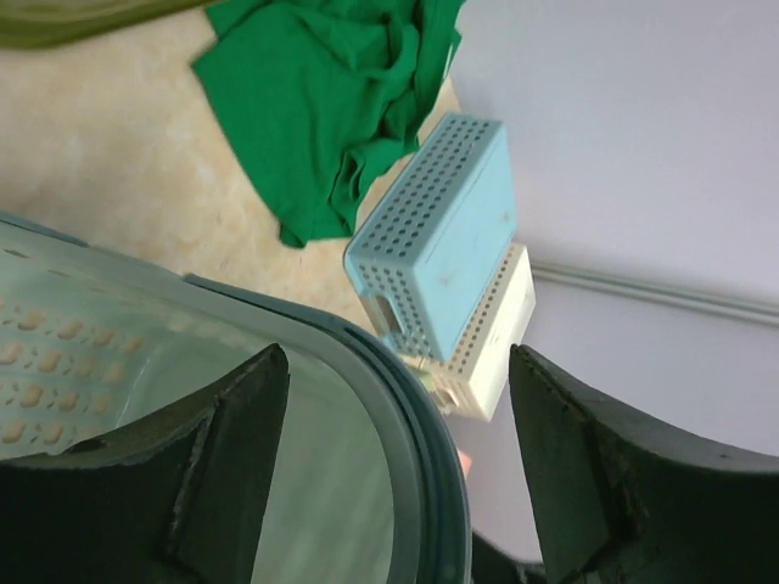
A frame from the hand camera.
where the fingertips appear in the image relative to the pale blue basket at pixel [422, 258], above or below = below
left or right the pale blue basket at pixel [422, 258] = right
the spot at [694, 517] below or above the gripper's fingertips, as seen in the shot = below
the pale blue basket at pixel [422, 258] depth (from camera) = 49.7 centimeters
